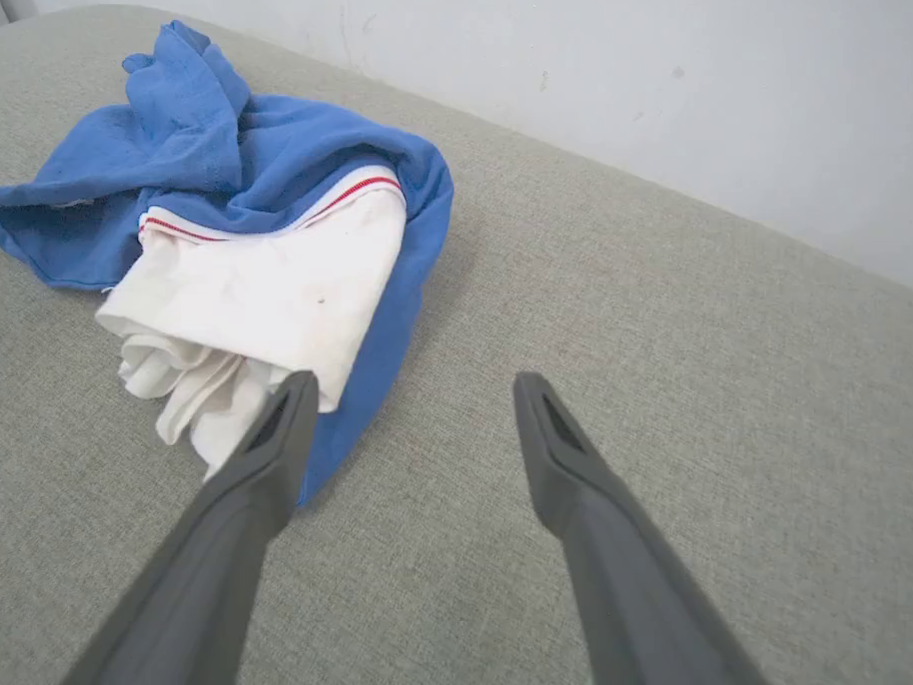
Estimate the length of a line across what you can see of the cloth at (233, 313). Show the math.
Actual size ≈ 13.3 cm
Endpoints: (120, 374), (404, 224)
Apparent size = sqrt((404 - 120)^2 + (374 - 224)^2) = 321 px
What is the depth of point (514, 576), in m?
0.179
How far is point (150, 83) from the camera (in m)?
0.296
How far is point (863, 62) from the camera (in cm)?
38.5
